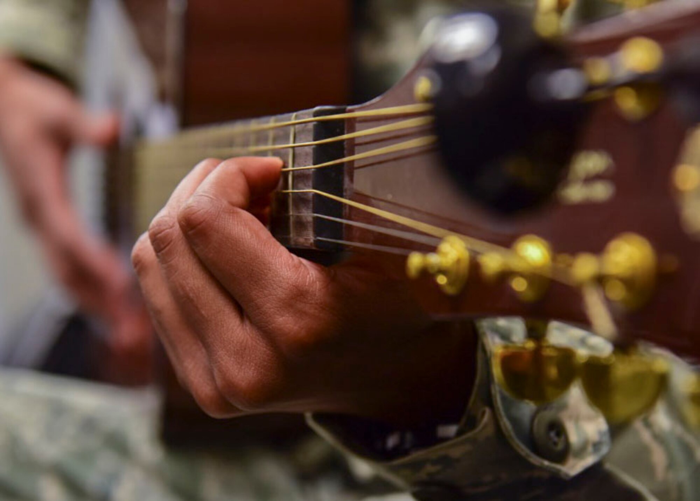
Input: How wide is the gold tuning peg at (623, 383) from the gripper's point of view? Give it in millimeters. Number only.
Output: 17
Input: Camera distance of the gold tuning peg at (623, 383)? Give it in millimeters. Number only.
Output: 300
